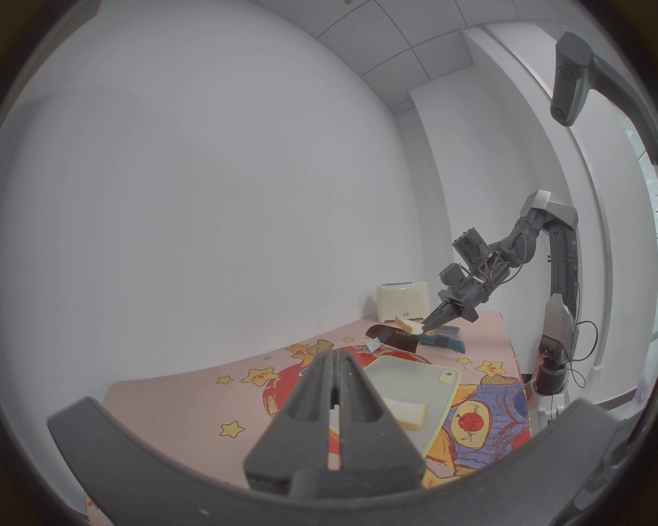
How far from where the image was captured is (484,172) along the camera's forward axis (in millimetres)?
1164

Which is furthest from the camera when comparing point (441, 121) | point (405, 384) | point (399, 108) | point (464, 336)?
point (399, 108)

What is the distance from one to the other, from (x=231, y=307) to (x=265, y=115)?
2.294ft

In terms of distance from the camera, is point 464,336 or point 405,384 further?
point 464,336

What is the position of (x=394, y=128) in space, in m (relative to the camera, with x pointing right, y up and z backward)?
(0.717, 1.498, -1.623)

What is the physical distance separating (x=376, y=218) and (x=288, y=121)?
0.686 m

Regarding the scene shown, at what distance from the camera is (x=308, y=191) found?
67.3 centimetres

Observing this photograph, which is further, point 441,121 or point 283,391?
point 441,121

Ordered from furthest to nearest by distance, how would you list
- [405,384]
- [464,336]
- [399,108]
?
[399,108], [464,336], [405,384]

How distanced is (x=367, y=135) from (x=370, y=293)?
1.115 metres

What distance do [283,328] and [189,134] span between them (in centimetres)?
66.3

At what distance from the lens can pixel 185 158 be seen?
0.360 metres

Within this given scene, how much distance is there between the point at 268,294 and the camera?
1.693ft

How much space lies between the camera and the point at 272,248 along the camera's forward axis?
542 mm

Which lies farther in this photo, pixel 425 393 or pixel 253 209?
pixel 253 209

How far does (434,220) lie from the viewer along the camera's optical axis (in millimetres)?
1511

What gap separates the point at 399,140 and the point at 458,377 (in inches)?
84.61

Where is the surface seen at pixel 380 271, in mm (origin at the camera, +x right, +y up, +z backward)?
(282, -48, -980)

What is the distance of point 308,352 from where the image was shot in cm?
48.5

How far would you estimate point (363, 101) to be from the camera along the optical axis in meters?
1.196

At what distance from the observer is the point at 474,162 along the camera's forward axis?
47.47 inches

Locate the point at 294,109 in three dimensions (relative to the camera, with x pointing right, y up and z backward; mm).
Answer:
(-161, 710, -655)

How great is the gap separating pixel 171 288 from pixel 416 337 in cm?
61.4
